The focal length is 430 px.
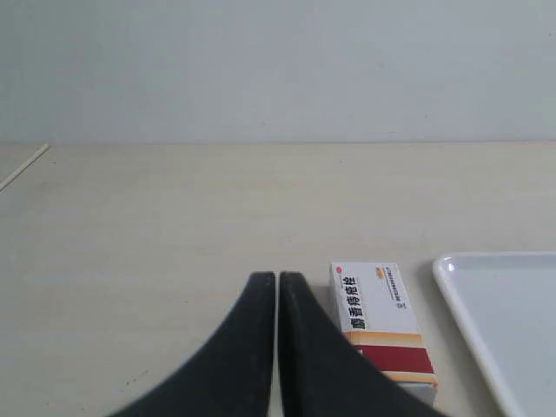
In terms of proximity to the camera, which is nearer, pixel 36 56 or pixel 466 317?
pixel 466 317

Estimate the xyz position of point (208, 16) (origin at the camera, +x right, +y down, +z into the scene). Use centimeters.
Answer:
(-8.9, -22.5, 56.0)

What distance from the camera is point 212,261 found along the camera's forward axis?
42.5cm

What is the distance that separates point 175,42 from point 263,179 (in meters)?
0.220

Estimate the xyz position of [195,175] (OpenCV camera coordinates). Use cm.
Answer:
(-11.2, -1.9, 58.6)

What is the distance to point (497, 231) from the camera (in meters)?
0.453

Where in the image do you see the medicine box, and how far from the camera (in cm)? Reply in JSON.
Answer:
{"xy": [380, 317], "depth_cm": 29.7}

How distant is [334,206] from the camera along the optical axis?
19.91 inches

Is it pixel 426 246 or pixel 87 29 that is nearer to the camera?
pixel 426 246

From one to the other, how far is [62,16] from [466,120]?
0.576m

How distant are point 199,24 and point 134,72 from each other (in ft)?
0.391

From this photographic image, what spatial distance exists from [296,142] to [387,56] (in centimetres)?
17.7

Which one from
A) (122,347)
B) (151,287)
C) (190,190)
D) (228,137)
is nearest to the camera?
(122,347)

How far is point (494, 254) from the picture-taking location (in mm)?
411

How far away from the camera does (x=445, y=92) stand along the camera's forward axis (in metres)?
0.608

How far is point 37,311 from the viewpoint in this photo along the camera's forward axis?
37.5 cm

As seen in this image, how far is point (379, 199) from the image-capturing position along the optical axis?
20.30 inches

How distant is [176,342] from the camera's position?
1.117ft
